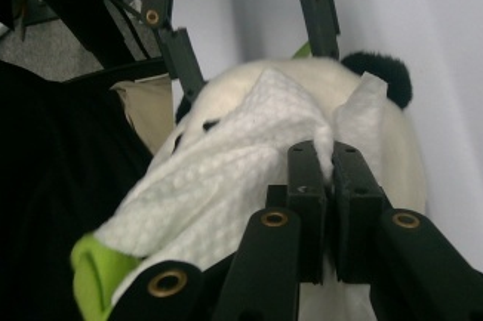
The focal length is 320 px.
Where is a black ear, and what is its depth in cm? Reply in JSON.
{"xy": [377, 64], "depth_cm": 23.6}
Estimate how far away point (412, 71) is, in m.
0.239
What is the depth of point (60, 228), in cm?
29.2
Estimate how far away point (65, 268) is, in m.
0.288
